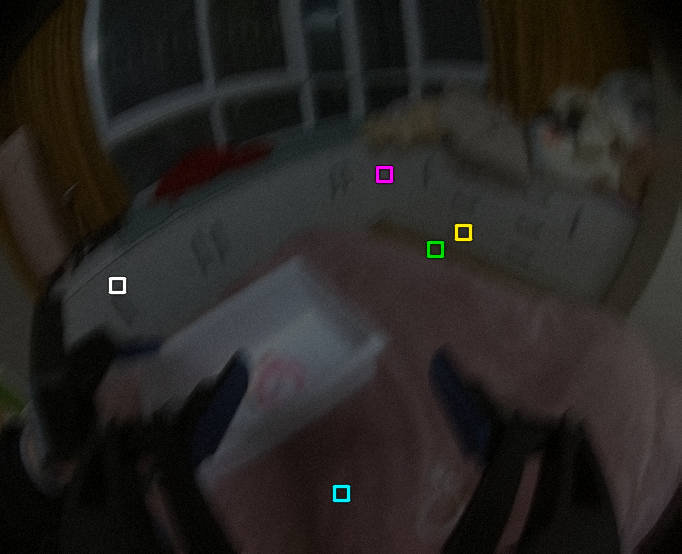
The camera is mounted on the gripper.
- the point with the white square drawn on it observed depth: 0.626 m
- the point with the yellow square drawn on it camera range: 1.308 m
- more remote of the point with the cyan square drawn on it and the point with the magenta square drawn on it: the point with the magenta square drawn on it
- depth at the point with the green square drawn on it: 1.447 m
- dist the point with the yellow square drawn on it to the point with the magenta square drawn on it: 0.568 m
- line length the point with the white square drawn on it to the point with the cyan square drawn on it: 0.869 m
